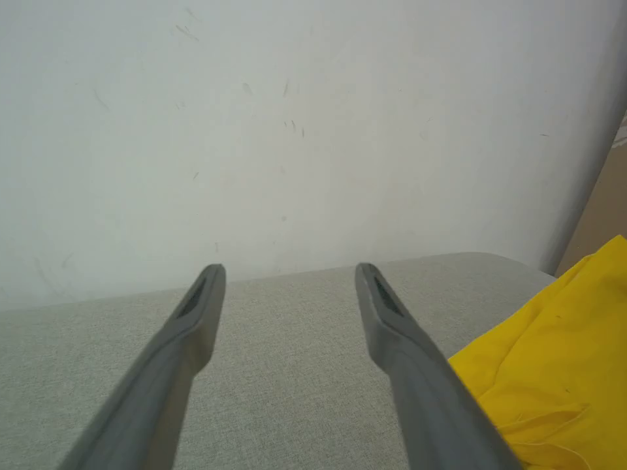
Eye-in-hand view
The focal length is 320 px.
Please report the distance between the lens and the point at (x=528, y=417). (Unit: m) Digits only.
0.21
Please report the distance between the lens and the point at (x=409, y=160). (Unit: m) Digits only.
0.66
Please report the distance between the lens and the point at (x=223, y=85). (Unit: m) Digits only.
0.47
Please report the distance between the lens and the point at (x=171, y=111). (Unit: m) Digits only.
0.45
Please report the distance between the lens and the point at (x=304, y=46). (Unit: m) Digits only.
0.49
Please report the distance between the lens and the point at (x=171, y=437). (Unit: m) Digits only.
0.06
